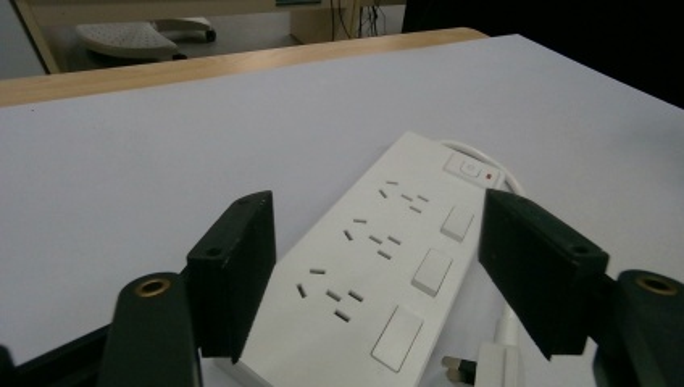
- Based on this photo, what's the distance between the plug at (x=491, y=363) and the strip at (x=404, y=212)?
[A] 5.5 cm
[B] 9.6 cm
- B
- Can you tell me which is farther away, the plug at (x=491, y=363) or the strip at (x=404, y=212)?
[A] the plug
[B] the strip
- B
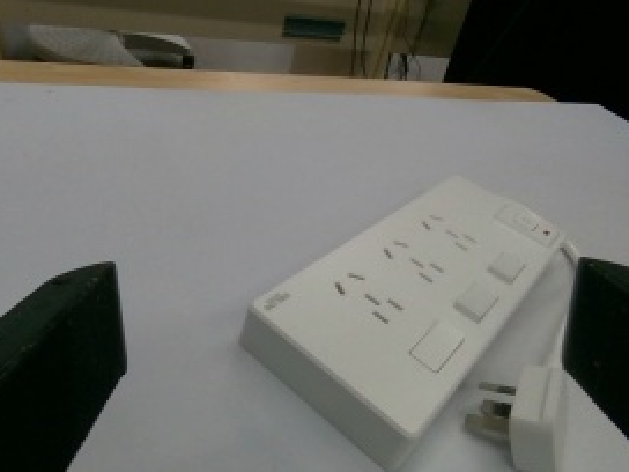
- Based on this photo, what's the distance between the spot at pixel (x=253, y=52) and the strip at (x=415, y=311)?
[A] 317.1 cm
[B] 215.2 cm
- B
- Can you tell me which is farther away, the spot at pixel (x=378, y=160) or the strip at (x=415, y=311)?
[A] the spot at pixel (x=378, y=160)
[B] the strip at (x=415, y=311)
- A
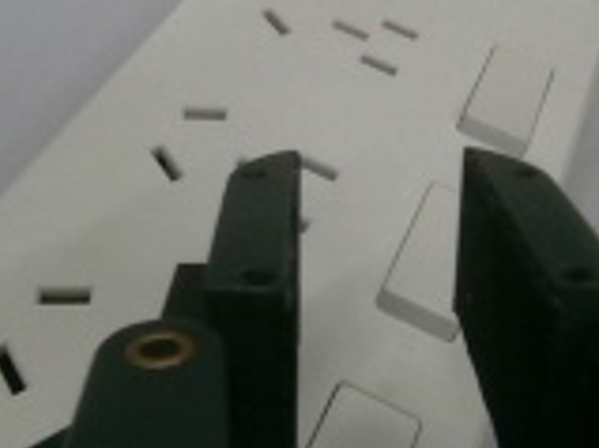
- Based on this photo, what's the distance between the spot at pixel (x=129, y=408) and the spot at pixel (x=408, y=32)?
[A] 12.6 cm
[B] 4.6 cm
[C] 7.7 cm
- A
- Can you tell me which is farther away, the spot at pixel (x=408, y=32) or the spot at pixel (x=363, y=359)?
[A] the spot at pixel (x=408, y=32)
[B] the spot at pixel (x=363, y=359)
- A
